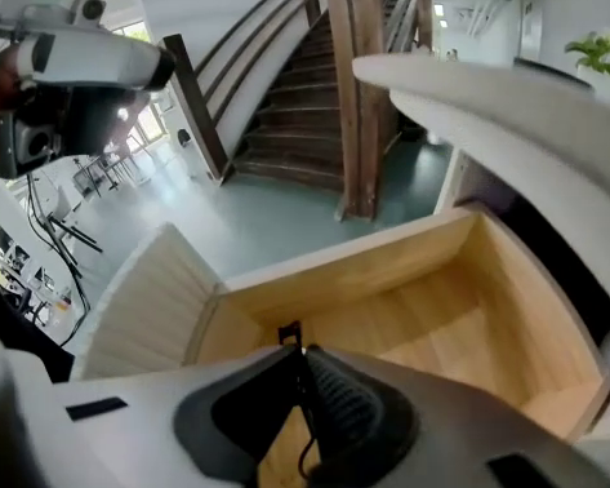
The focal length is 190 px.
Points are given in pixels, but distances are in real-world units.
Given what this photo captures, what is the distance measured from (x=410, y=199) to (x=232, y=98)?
1719mm

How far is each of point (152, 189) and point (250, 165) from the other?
1523 mm

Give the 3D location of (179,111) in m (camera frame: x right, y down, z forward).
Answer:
(-1.039, -1.108, 1.276)

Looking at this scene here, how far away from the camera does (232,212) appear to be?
1405 millimetres

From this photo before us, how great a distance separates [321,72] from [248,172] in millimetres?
1170

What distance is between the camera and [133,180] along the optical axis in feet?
7.62

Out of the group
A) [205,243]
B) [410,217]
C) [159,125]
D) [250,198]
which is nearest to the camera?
[410,217]

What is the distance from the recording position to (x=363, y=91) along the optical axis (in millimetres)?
624

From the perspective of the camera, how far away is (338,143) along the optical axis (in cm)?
128.4

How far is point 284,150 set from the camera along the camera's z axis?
156.2cm

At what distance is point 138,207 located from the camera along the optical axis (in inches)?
73.33

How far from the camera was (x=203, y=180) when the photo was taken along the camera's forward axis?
71.40 inches

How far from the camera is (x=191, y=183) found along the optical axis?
5.996 feet

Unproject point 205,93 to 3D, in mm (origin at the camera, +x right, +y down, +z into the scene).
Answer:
(-823, -1255, 1283)

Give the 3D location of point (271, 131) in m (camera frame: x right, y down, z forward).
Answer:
(-0.298, -1.008, 1.582)

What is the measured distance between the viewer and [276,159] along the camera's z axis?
59.41 inches

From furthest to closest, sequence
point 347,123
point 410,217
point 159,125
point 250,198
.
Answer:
point 159,125, point 250,198, point 410,217, point 347,123

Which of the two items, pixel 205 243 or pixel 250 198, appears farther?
pixel 250 198

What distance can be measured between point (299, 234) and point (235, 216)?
0.55 metres

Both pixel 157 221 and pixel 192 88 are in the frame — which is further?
pixel 157 221

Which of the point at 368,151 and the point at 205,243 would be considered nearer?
the point at 368,151

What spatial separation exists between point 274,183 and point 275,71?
1.33 metres

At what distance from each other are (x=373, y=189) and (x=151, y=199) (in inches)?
91.45
